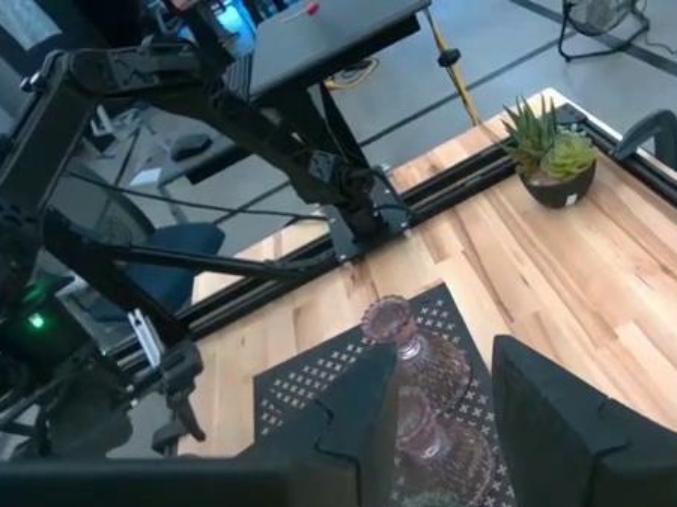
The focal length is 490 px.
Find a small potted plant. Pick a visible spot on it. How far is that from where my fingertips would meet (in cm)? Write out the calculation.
Where the fingertips would meet: at (449, 356), depth ~ 10.9 cm
Small potted plant: at (551, 151), depth ~ 64.1 cm
Forward = object depth - fingertip depth = 64.1 - 10.9 = 53.2 cm
Right of the fingertips ~ 18.6 cm
Down from the fingertips ~ -18.0 cm
Straight-line distance = sqrt(forward**2 + right**2 + down**2) = sqrt(53.2**2 + 18.6**2 + (-18.0)**2) = 59.2 cm
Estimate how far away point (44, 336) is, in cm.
39.8
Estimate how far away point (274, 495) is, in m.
0.036
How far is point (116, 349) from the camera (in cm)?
84.4
